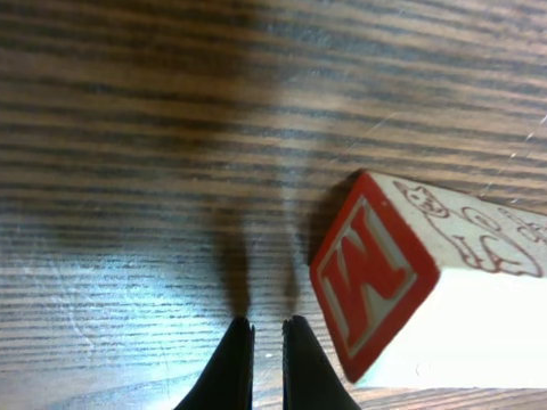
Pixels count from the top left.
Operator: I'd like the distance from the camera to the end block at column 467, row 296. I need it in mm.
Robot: About 58 millimeters from the camera.
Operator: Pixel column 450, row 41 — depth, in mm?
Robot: Somewhere near 64 millimeters.
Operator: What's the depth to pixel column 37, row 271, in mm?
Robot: Looks like 75 millimeters.
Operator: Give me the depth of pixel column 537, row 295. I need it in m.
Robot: Estimated at 0.062 meters.
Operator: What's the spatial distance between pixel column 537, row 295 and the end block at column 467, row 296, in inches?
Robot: 0.6 inches or so.
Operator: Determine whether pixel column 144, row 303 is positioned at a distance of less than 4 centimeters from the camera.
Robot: No
